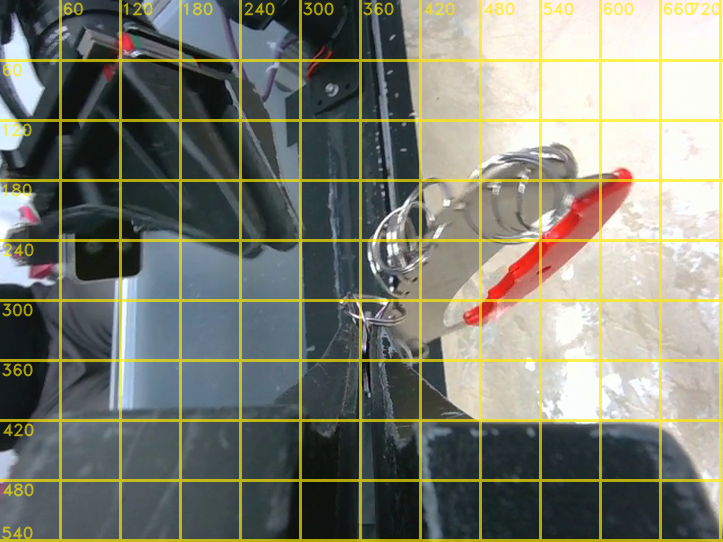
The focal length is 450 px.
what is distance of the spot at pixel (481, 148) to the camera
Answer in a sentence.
The spot at pixel (481, 148) lies at roughly 36.7 cm from the camera.
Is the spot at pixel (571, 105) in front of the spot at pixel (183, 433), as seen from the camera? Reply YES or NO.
NO
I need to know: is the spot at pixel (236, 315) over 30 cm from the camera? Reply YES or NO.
YES
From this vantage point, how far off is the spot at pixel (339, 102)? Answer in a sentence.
The camera depth at the spot at pixel (339, 102) is 46.9 cm.
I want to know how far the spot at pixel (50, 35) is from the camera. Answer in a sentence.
Relative to the camera, the spot at pixel (50, 35) sits at a depth of 18.7 cm.
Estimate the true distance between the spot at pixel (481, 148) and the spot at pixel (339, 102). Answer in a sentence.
The estimated distance from the spot at pixel (339, 102) to the spot at pixel (481, 148) is 18.0 cm.
